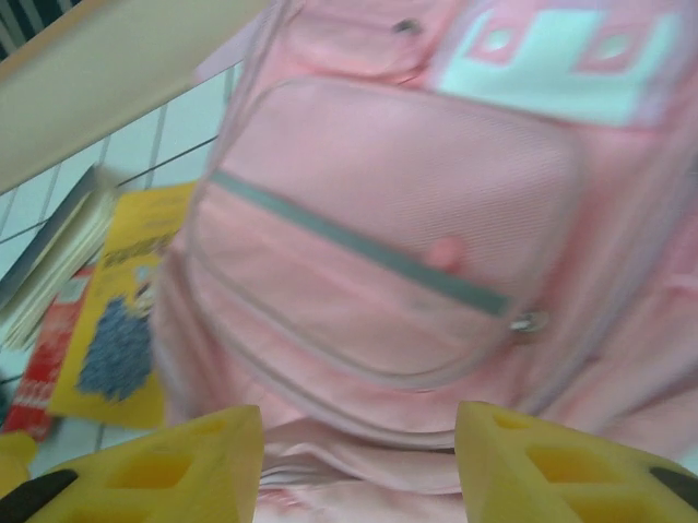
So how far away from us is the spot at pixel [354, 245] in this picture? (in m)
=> 0.225
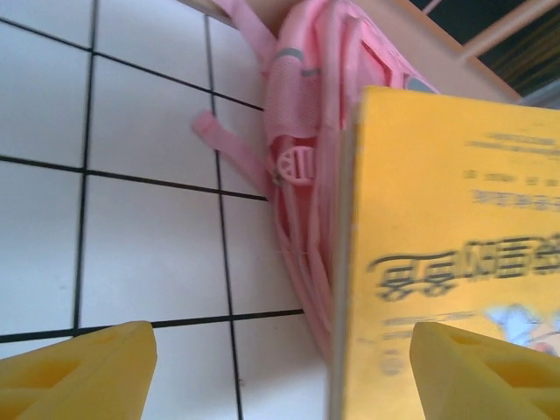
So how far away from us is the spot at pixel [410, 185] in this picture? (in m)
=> 0.129
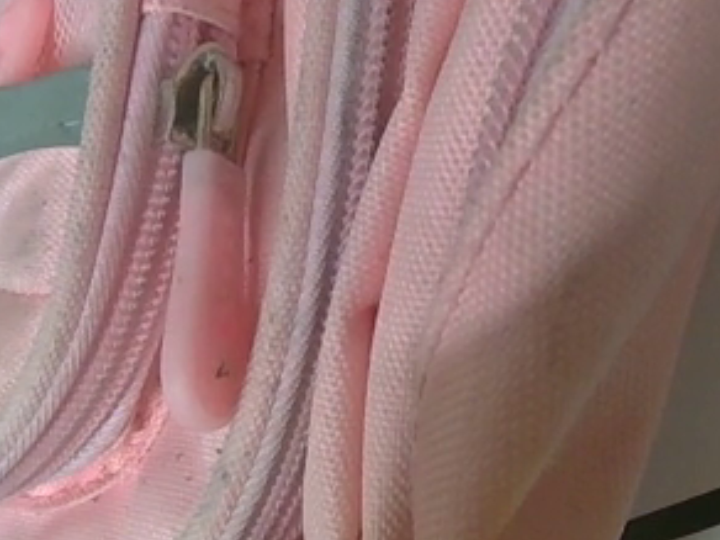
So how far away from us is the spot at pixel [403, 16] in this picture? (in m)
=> 0.096
